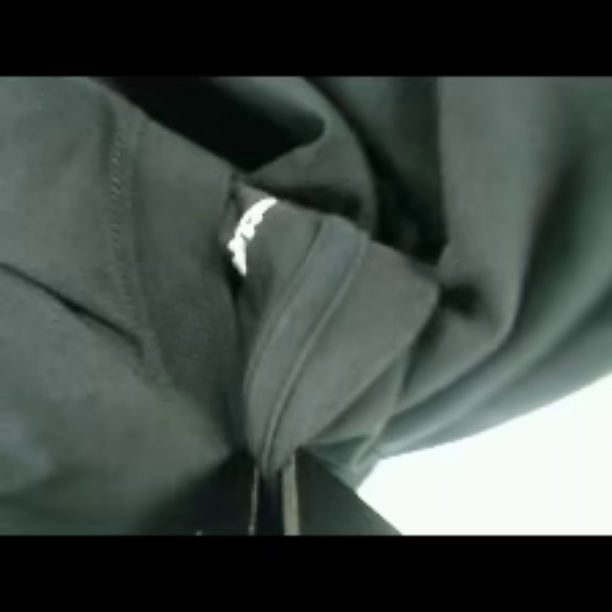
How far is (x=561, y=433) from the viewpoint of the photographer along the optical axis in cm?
17.7

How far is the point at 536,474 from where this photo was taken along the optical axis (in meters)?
0.183

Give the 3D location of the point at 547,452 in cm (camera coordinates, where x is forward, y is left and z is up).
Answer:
(18.0, -8.1, -3.2)

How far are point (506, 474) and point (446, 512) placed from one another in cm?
2.2

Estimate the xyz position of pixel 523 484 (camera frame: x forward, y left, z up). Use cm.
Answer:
(18.5, -7.6, -4.3)

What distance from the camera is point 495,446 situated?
0.601 ft

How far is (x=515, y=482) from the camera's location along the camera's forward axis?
185 mm

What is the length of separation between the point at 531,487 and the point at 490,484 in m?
0.011

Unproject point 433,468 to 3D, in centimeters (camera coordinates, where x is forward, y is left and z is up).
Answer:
(18.9, -5.1, -3.9)

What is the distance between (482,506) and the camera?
189 millimetres

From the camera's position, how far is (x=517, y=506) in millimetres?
186

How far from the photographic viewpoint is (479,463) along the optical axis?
186 mm

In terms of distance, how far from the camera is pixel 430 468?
190mm

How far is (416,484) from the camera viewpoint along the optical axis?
0.192 m
